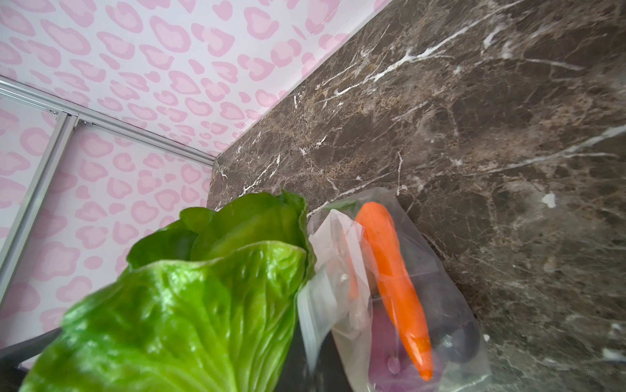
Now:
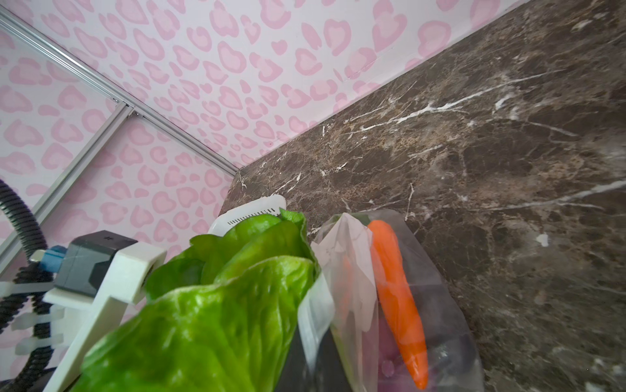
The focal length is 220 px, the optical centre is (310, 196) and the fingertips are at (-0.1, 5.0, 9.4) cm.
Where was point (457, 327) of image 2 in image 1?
[460, 315]
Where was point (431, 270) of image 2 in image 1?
[427, 255]
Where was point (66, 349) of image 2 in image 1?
out of view
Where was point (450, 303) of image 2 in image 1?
[451, 289]
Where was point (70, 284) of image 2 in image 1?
out of view
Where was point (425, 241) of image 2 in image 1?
[421, 216]
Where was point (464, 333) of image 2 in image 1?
[467, 320]
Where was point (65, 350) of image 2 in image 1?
out of view
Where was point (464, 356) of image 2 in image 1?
[468, 345]
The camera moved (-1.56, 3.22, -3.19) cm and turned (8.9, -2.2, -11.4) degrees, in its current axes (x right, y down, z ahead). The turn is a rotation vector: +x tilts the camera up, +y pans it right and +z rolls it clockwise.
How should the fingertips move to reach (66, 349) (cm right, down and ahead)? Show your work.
Match in image 1: out of view, so can't triangulate
Depth by eye ≈ 14.2 cm
Right of the camera ≈ -15.9 cm
Down from the camera ≈ 9.2 cm
Offset = (right, down, depth) − fingertips = (-15.9, 9.2, 14.2) − (-0.1, 5.0, 9.4) = (-15.8, 4.2, 4.8) cm
Between the fingers? no
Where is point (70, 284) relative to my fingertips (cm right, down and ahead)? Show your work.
Match in image 1: out of view, so can't triangulate
Depth by eye ≈ 13.4 cm
Right of the camera ≈ -14.7 cm
Down from the camera ≈ 5.0 cm
Offset = (right, down, depth) − fingertips = (-14.7, 5.0, 13.4) − (-0.1, 5.0, 9.4) = (-14.6, 0.0, 4.0) cm
Between the fingers? no
